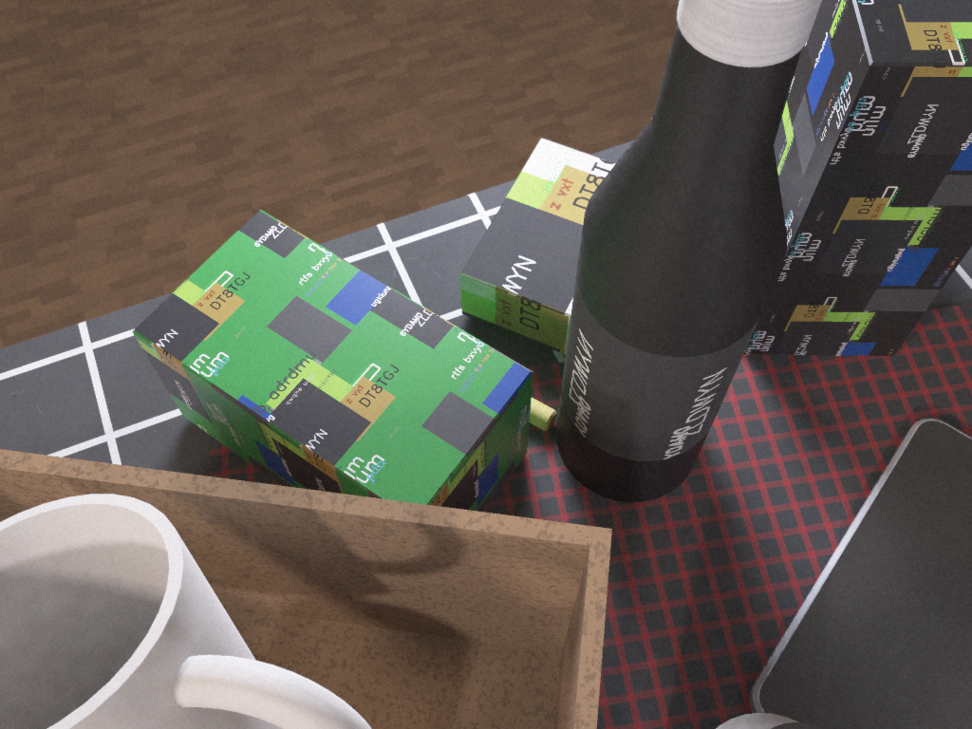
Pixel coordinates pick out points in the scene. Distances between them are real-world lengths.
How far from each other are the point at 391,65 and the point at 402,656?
5.351 ft

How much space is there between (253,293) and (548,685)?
0.180 m

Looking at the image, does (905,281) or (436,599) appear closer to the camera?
(436,599)

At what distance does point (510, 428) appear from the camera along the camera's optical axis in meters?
0.352

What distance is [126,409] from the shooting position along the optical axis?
0.412 meters

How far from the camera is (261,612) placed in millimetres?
361

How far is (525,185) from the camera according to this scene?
429 millimetres

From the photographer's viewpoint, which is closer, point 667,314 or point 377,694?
point 667,314

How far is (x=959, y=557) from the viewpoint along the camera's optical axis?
14.38 inches

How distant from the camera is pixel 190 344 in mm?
344

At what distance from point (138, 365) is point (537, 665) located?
218 millimetres

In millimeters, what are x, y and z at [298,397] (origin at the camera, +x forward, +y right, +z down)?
(333, -65, 11)

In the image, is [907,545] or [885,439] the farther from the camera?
[885,439]

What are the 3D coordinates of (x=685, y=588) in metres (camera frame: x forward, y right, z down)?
(0.368, 0.077, 0.087)

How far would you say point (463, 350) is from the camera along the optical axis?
0.342 metres

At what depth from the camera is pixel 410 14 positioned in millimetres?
1900

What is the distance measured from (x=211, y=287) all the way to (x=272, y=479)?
0.085m
